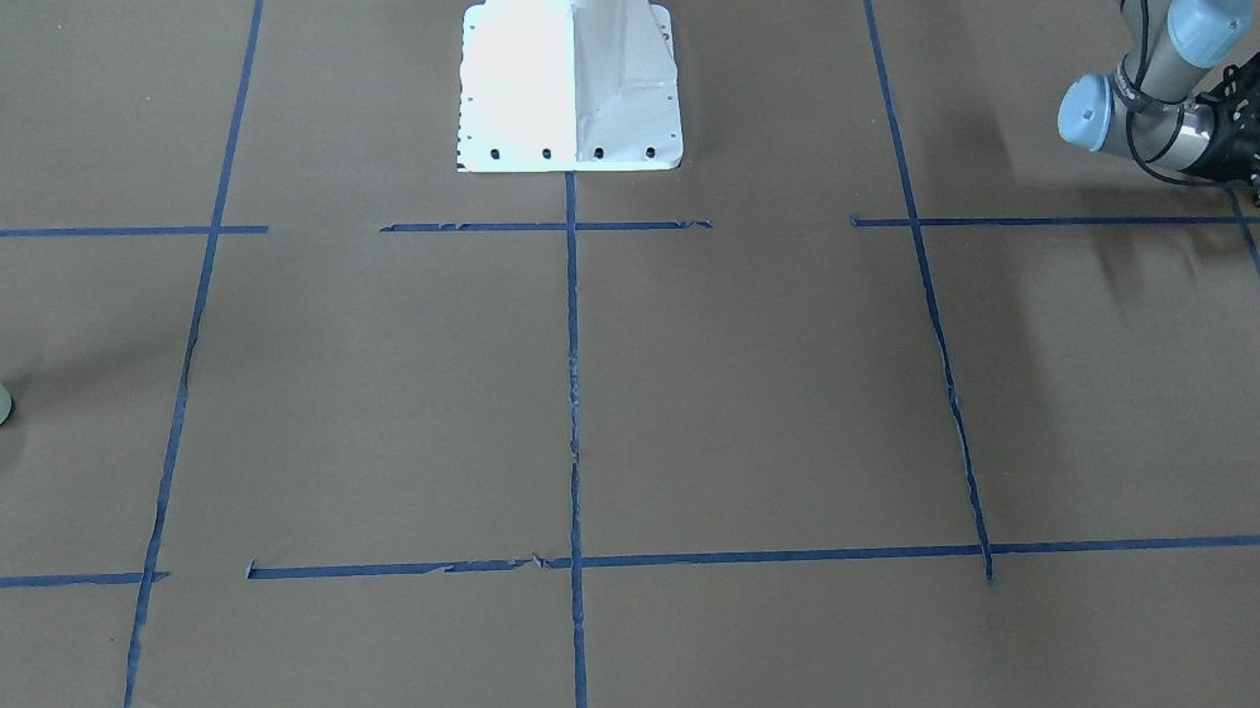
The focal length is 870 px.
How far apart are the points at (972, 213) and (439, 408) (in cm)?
65.7
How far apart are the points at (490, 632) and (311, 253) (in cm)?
47.6
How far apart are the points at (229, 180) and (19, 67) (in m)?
0.33
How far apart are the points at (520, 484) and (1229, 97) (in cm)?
87.6
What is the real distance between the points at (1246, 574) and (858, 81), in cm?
72.0
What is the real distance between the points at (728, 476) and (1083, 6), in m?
0.87
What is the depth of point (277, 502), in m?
0.85
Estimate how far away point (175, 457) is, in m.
0.86
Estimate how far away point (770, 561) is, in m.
0.85
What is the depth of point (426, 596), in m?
0.81
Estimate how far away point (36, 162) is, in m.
1.00
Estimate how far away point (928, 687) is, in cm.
80.4
